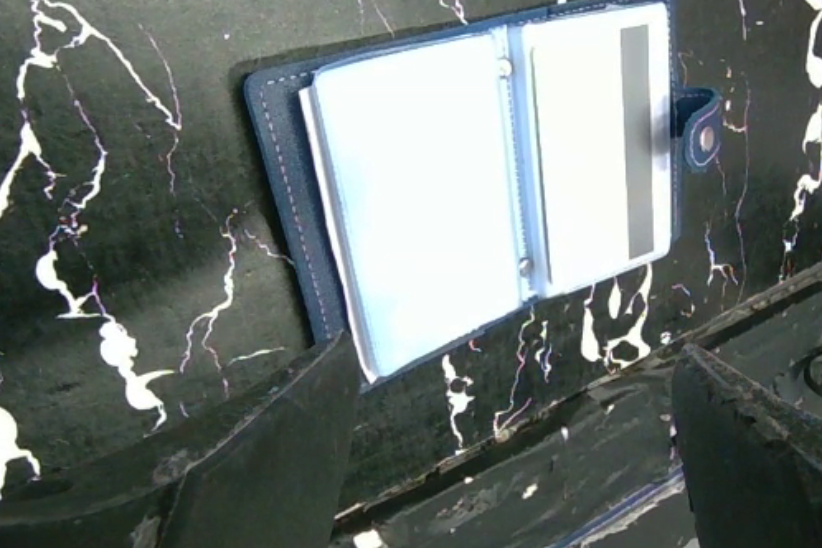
1. Current distance from fingertips to the card holder at (472, 175) in centimetres? Number only.
9.1
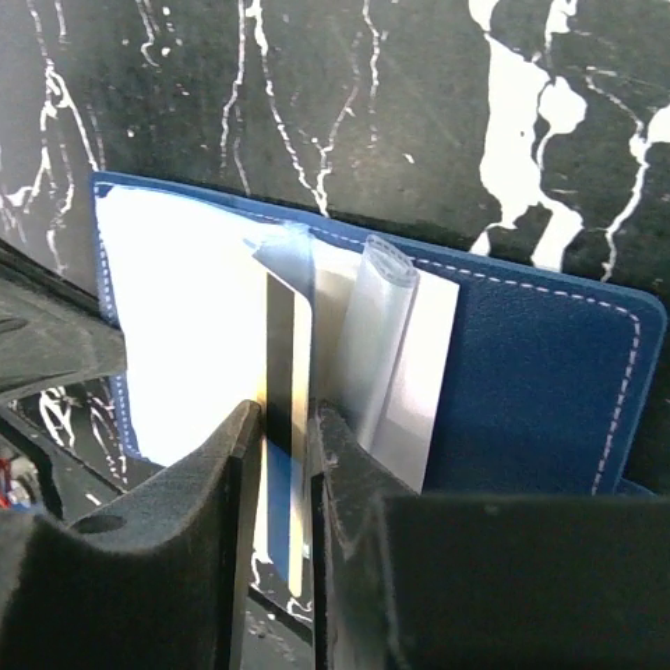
2. Current distance from fingertips to the card holder at (557, 334) in centimetres? Number only.
6.7
